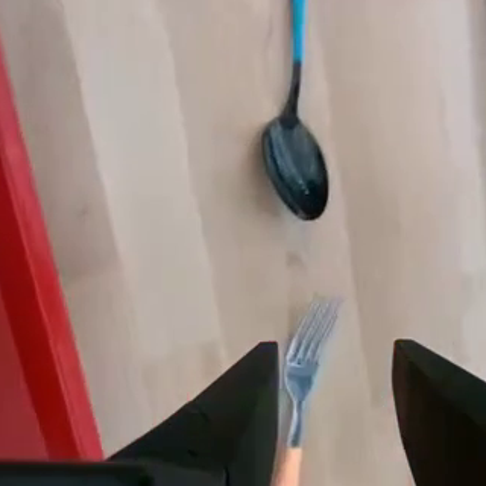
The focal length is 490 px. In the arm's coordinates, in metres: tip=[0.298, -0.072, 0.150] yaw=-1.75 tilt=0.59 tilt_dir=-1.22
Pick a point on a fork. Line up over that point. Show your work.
Fork: pixel (295, 410)
Where the gripper would land: (155, 290)
Gap right in the picture ≈ 0.081 m
Gap up in the picture ≈ -0.076 m
Picture right, in the arm's axes = (cos(yaw), sin(yaw)) = (cos(-1.75), sin(-1.75)) = (-0.178, -0.984)
Picture up, in the arm's axes = (-sin(yaw), cos(yaw)) = (0.984, -0.178)
Move = gap right * picture right + gap up * picture up = 0.081 * (-0.178, -0.984) + (-0.076) * (0.984, -0.178) = (-0.089, -0.066) m
New position = tip + move = (0.298, -0.072) + (-0.089, -0.066) = (0.209, -0.138) m
Length of the move = sqrt((-0.089)^2 + (-0.066)^2) = 0.111 m
Lined up before moving (within 0.02 m)? 0.111 >= 0.02, so no
